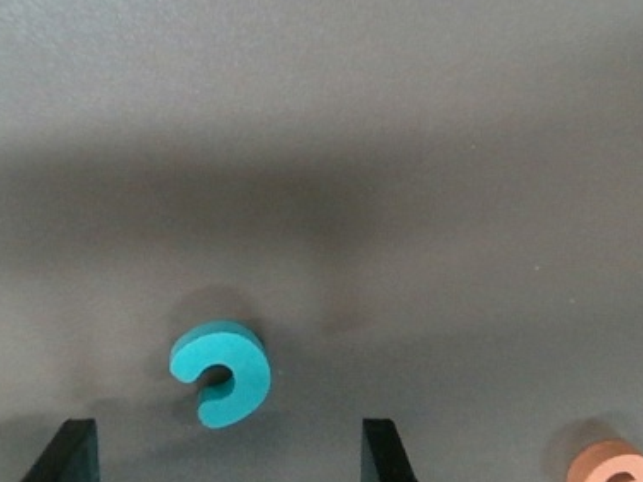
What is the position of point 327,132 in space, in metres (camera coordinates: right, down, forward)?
(0.001, -0.026, 0.160)

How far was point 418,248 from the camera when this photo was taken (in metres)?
0.174

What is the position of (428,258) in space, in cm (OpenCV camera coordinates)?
(2.7, 0.4, 17.5)

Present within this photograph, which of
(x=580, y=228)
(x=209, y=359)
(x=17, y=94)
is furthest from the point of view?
(x=580, y=228)

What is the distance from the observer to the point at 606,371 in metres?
0.198

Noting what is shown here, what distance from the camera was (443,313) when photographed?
7.11 inches

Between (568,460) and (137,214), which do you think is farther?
(568,460)

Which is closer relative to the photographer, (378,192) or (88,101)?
(88,101)

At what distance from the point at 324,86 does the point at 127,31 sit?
0.047 meters

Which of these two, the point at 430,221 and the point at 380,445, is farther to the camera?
the point at 430,221

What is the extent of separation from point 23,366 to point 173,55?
0.271ft

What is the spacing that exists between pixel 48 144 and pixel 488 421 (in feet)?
0.455

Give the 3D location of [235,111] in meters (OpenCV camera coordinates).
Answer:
(-0.020, -0.030, 0.153)

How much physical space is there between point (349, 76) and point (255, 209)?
0.129 ft

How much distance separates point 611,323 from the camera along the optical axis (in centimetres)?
19.4

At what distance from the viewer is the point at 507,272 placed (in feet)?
0.597

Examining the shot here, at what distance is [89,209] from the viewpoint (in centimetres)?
15.1

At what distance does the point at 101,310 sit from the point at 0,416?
36 millimetres

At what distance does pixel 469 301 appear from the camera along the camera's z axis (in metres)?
0.181

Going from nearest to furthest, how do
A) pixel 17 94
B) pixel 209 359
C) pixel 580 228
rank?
1. pixel 17 94
2. pixel 209 359
3. pixel 580 228

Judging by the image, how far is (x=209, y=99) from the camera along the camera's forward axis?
151mm

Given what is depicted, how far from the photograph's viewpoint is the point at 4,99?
14.0 cm

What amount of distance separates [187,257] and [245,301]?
0.061 feet
